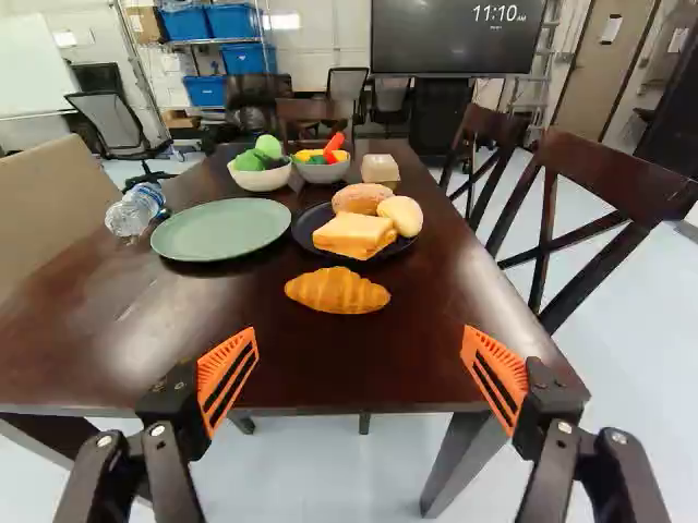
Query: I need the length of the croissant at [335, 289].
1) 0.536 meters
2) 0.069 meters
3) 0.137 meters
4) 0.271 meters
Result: 3
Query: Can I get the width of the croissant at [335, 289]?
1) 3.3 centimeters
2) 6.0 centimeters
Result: 2
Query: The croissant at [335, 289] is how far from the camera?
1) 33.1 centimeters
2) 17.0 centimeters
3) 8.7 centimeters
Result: 1
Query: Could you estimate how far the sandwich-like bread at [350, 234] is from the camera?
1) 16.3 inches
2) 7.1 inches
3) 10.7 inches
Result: 1
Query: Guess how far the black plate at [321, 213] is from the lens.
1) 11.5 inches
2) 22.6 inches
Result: 2
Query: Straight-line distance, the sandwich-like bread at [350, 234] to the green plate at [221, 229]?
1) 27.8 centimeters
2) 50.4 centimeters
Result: 1
